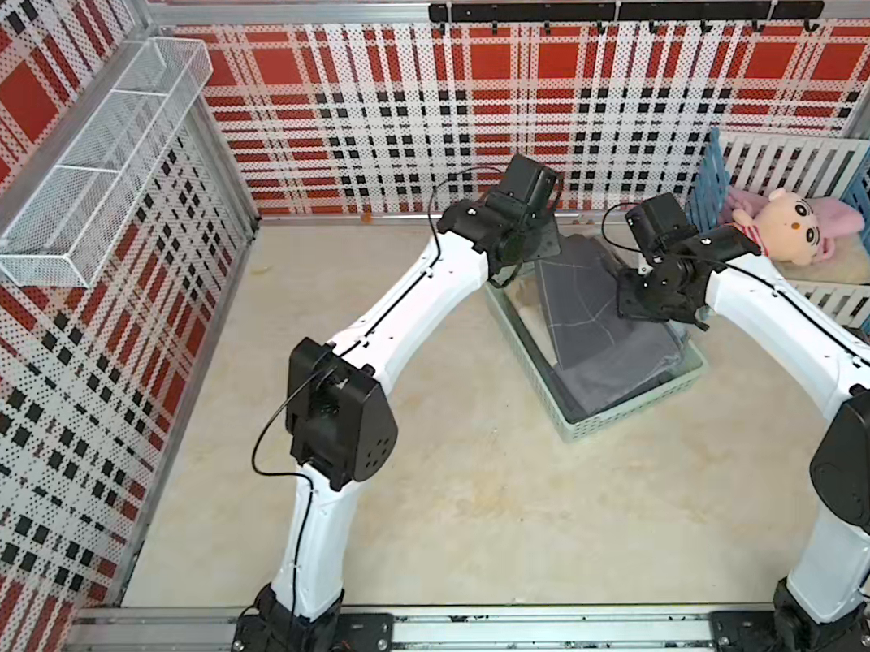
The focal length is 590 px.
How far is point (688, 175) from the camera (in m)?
1.225
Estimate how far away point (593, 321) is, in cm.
90.9
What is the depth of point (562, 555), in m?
0.826
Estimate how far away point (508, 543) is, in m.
0.833
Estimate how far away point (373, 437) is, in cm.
53.8
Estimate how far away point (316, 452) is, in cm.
56.3
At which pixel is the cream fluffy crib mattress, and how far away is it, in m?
(851, 258), 1.052 m
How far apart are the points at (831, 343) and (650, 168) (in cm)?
75.1
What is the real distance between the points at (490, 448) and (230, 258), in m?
0.695
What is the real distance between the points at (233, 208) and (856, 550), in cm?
115.7
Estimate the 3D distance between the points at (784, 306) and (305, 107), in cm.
88.1
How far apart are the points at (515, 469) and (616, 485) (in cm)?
15.2
